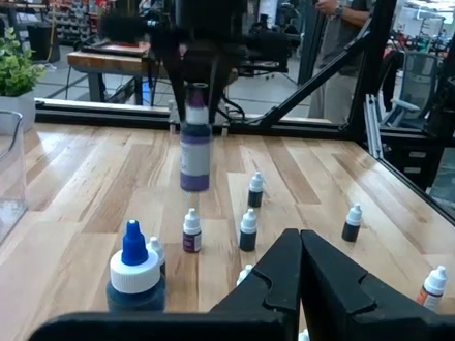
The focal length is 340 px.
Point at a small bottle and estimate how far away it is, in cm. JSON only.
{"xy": [355, 216], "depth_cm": 40.5}
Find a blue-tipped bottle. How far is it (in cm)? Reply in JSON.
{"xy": [137, 288], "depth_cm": 19.1}
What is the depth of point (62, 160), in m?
0.517
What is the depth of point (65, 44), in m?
3.181
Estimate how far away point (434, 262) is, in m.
0.397
